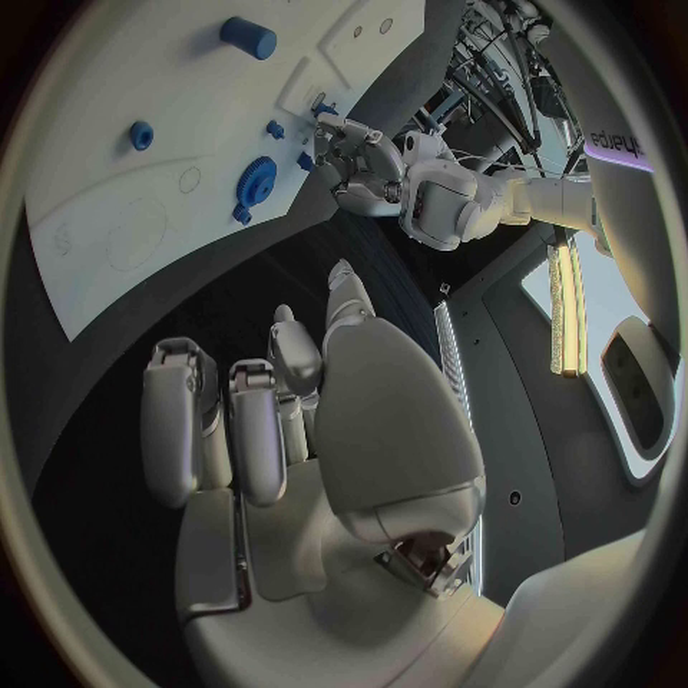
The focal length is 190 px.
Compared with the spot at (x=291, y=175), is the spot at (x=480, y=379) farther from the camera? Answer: Yes
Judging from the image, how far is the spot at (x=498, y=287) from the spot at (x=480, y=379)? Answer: Around 111 cm
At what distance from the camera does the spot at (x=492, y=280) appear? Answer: Around 202 cm
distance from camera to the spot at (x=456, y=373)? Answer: Around 179 cm
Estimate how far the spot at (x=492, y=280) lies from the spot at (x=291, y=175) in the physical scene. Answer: Around 277 cm
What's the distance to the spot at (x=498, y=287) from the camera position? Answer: Around 188 cm
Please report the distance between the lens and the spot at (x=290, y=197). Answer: Around 33 cm
